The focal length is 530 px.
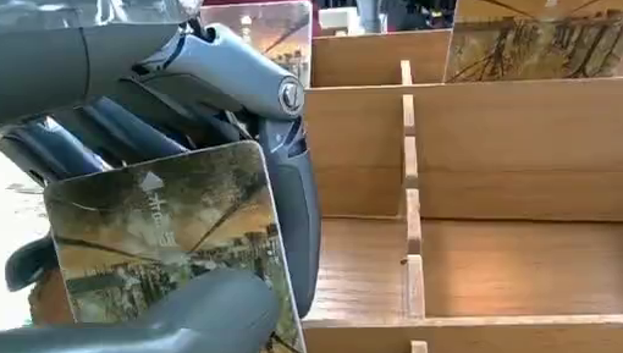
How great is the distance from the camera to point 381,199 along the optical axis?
20.3 cm

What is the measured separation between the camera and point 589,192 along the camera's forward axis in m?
0.183

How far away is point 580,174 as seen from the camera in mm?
181

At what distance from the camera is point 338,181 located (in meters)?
0.203

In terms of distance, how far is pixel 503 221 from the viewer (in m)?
0.194

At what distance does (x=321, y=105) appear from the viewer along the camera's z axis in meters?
0.191

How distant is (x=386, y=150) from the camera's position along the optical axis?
0.636 ft

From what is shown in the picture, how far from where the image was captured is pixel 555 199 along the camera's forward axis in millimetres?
186

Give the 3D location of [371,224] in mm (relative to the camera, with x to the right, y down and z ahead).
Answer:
(23, 19, 204)

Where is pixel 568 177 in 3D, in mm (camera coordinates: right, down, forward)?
(84, 1, 182)

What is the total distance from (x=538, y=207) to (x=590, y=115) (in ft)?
0.113

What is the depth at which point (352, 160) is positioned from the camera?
0.198 m

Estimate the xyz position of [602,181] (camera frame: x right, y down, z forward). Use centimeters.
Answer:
(9.4, 0.2, 18.1)

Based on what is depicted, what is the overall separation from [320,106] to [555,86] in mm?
75
